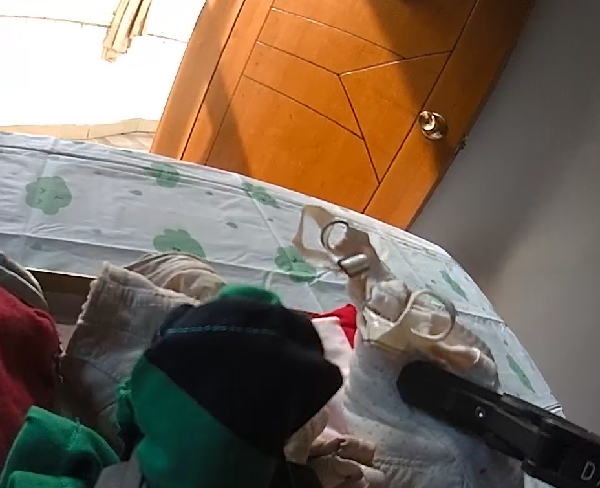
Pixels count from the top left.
- Is the spot at pixel (x=434, y=477) in excess of 0.19 meters from the lens?
a. Yes
b. No
- b. No
- Looking at this photo, what's the depth of the spot at pixel (x=327, y=375)?
a. 0.379 meters
b. 0.091 meters
c. 0.185 meters
- b. 0.091 meters
- What's the depth to the spot at pixel (x=67, y=8)?
a. 1.842 meters
b. 8.680 meters
c. 3.999 meters
- a. 1.842 meters
